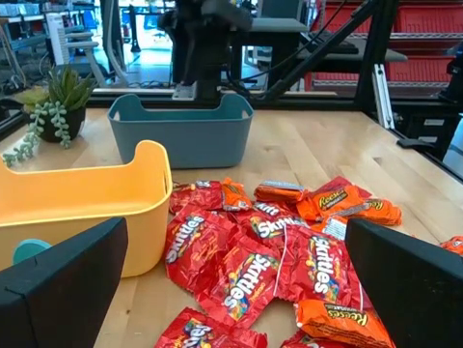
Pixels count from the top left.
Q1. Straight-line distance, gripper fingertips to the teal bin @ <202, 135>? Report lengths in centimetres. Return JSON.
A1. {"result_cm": 32.4}

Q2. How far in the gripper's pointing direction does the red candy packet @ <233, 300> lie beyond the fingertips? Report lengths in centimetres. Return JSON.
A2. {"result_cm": 10.4}

